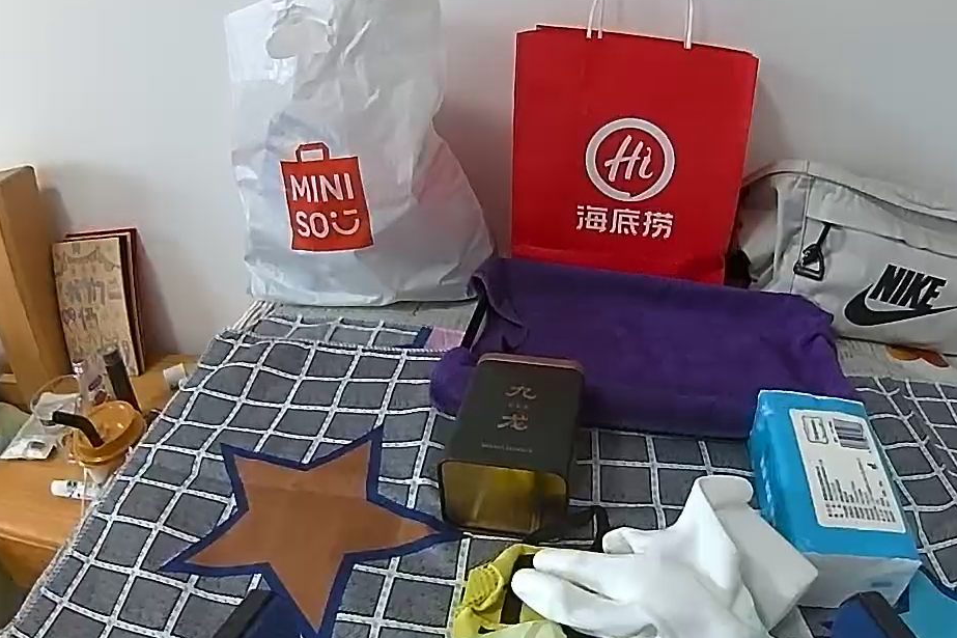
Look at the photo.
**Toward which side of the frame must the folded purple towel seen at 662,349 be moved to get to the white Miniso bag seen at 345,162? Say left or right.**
left

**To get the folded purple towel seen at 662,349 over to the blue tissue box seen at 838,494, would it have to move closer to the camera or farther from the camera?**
closer

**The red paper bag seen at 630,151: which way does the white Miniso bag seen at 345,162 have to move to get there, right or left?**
right

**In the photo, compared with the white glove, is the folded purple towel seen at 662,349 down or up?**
up

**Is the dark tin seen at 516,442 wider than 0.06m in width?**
yes

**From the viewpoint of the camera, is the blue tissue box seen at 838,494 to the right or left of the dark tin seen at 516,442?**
right

